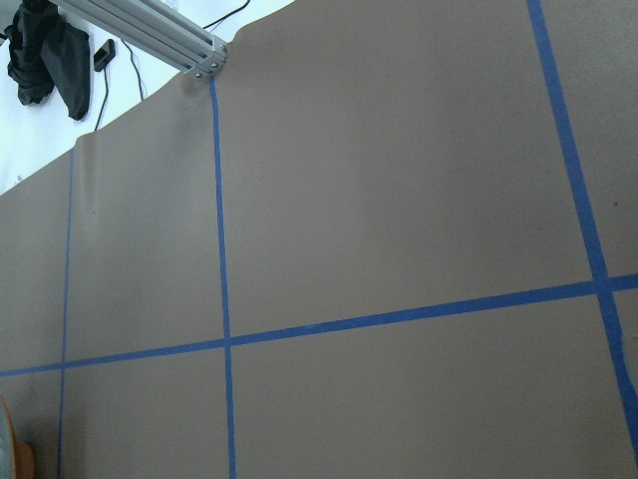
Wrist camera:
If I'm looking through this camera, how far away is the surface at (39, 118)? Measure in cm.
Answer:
Roughly 125.6 cm.
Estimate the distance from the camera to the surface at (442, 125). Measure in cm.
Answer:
Its depth is about 42.8 cm.
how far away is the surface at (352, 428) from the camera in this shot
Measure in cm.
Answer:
Somewhere near 43.5 cm.
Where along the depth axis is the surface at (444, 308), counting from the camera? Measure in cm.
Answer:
40.0 cm, roughly.
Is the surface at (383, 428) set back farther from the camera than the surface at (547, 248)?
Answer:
Yes.
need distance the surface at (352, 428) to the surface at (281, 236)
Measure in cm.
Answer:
Estimated: 21.6 cm.
